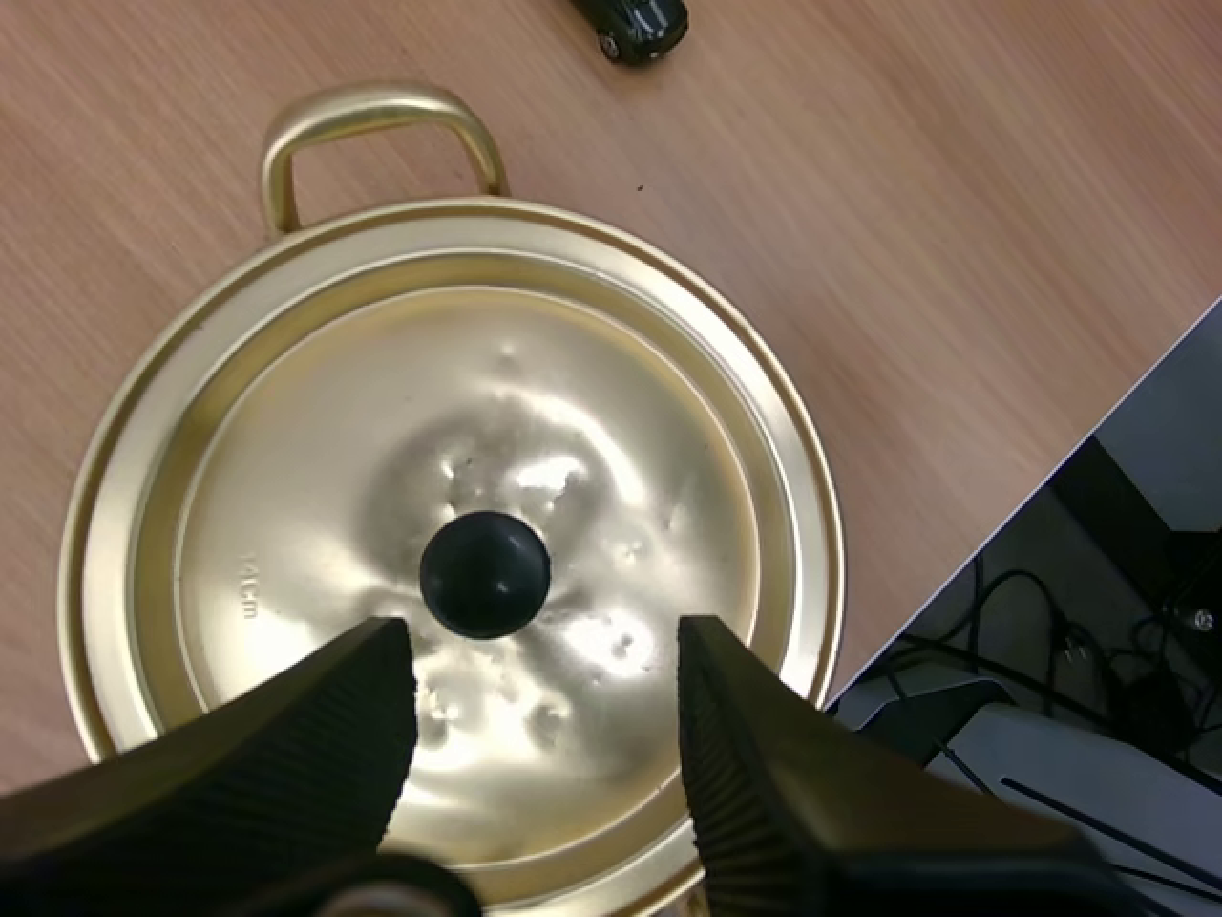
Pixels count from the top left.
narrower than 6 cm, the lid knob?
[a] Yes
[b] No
a
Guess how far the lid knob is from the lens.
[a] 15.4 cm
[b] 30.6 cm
a
